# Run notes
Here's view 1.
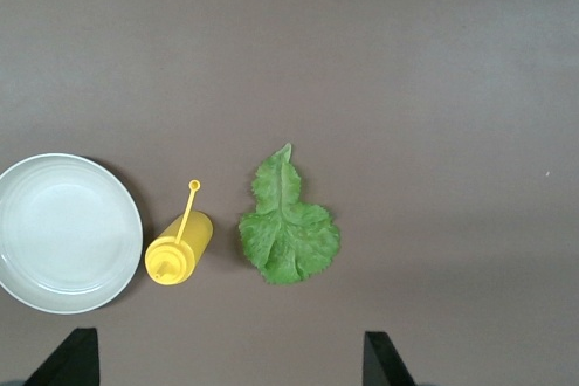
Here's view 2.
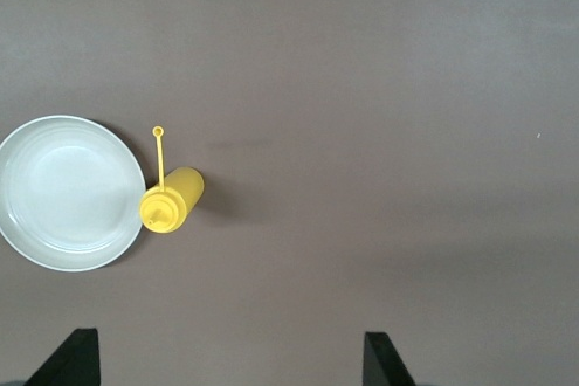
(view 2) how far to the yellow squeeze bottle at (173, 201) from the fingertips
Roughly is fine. Distance is 0.28m.
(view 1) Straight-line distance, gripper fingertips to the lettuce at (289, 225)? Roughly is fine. 0.38m in a straight line.
